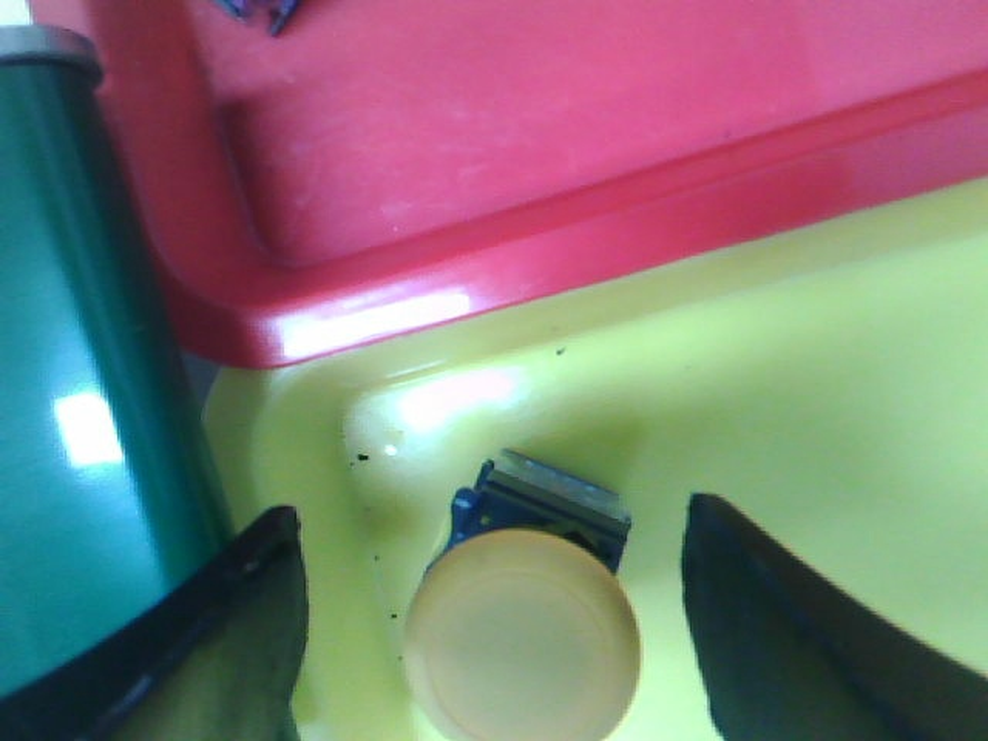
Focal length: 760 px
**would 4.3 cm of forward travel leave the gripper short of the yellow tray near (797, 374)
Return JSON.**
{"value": true}

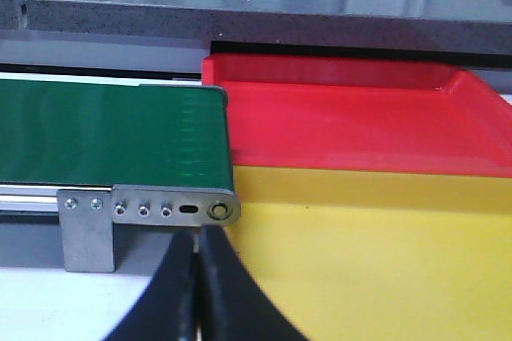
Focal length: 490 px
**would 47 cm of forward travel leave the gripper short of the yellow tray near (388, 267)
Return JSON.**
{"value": false}

